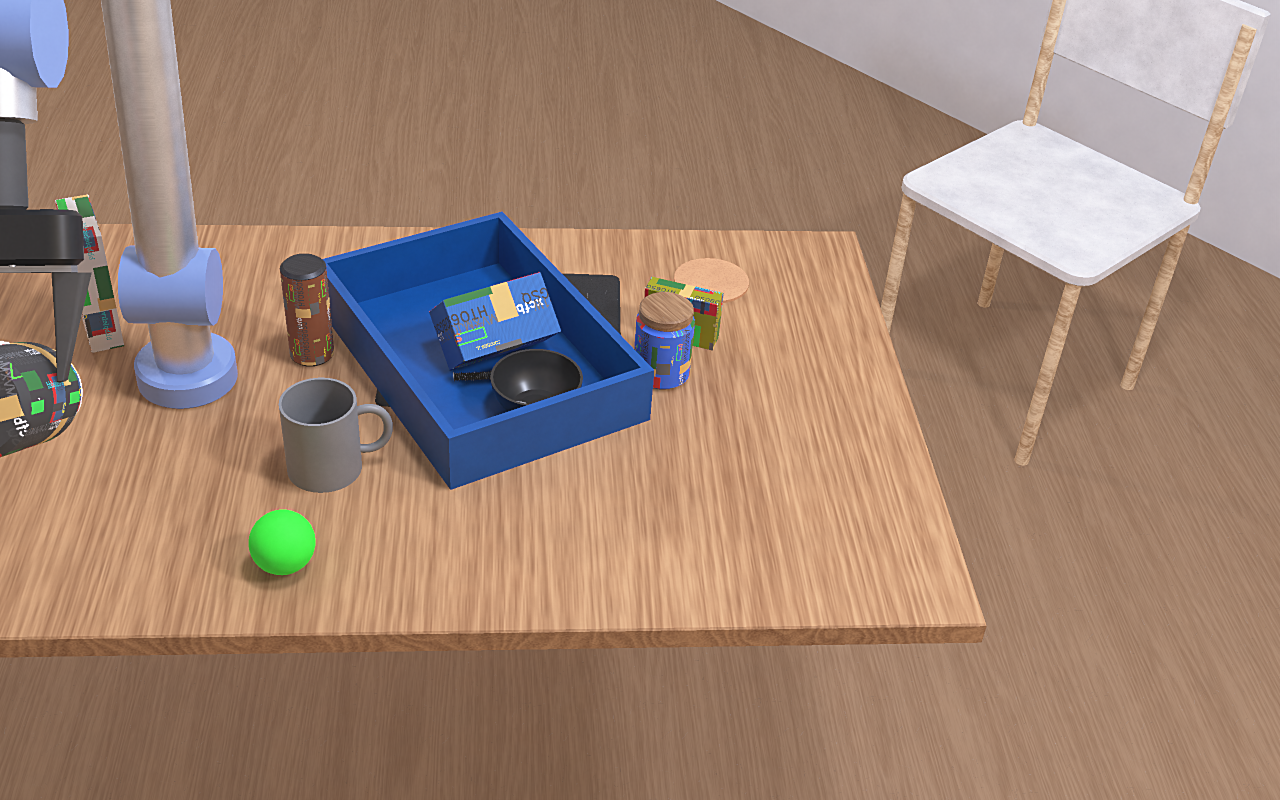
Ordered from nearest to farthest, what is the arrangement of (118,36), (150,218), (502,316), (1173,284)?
(118,36) → (150,218) → (502,316) → (1173,284)

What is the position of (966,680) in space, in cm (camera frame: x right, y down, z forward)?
(54.9, 47.2, 246.9)

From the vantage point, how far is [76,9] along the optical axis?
13.864 feet

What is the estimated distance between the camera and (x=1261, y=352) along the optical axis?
3.249 metres

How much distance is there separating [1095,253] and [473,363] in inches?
53.93

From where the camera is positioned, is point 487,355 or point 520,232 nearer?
point 487,355

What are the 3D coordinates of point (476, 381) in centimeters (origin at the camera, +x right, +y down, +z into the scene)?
(-19.7, -2.2, 176.9)

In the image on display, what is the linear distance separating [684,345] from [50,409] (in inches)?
31.08

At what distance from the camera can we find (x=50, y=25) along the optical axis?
1.145m

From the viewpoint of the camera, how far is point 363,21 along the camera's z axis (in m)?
4.272

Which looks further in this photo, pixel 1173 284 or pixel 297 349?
pixel 1173 284

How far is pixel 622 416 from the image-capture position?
170.6 cm

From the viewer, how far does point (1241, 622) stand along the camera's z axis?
102.73 inches

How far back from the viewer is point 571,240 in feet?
6.643

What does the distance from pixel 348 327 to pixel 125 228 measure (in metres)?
0.424

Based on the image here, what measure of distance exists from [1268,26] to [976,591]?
5.088 ft

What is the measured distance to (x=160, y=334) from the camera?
1.663 m
